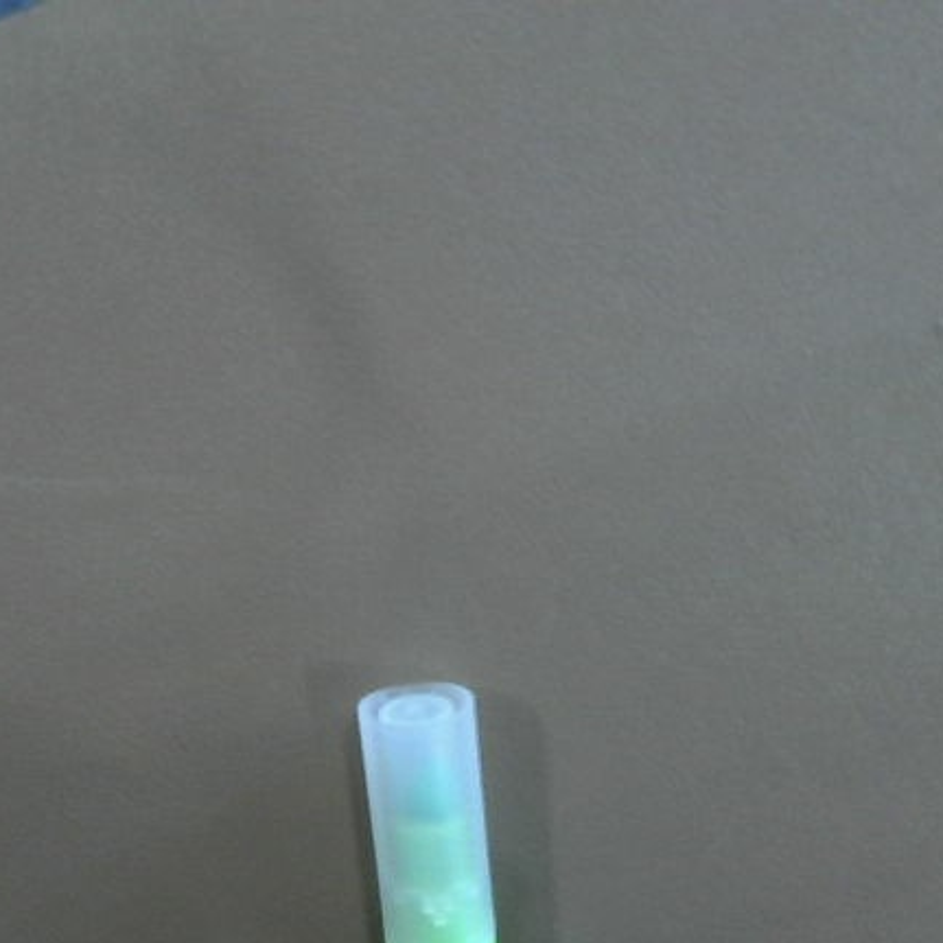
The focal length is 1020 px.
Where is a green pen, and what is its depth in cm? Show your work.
Pixel: (416, 727)
Edge pixels: (380, 873), (486, 864)
Size in pixels = sqrt((486 - 380)^2 + (873 - 864)^2) = 106 px
True size: about 1.5 cm
Depth = focal length * true size / size in pixels = 1020 * 1.5 / 106 = 14.4 cm
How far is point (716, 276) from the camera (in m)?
0.13
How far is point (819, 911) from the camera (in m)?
0.15
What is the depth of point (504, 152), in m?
0.13
